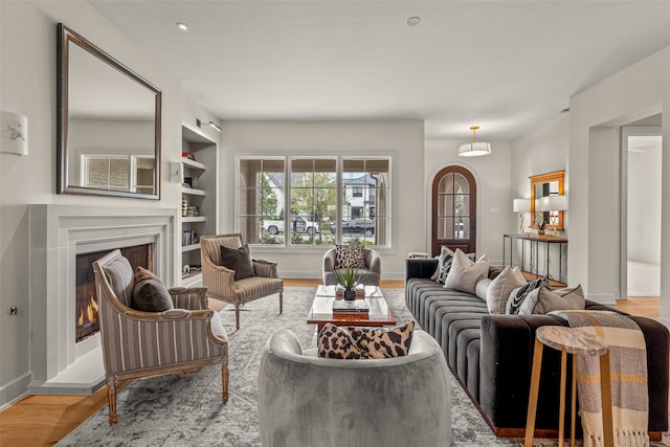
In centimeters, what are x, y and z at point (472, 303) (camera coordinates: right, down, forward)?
(115, 66, 299)

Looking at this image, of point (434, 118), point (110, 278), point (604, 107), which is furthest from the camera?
point (434, 118)

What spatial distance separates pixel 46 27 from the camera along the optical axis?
253 cm

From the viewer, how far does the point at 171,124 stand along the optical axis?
4.32 m

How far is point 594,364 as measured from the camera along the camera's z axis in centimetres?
172

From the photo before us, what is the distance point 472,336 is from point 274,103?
434 cm

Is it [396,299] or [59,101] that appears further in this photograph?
[396,299]

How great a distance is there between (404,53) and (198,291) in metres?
3.03

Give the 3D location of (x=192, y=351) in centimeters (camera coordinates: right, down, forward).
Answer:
(-88, 79, 222)

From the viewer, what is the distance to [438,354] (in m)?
1.34

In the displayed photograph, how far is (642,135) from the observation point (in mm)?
4742

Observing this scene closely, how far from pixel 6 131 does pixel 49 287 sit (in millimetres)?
1017

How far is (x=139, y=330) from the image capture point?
212 cm

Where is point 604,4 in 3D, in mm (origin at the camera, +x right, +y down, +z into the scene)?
(2123, -1723, 2830)

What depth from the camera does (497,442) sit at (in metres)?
1.84

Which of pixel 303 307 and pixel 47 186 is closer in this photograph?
pixel 47 186

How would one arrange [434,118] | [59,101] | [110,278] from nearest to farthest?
[110,278] < [59,101] < [434,118]

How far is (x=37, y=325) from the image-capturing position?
238cm

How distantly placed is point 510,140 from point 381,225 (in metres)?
3.89

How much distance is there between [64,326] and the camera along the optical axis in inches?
100

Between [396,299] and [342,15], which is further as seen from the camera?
[396,299]

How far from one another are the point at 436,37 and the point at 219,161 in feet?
14.0

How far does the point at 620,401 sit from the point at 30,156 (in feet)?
12.2
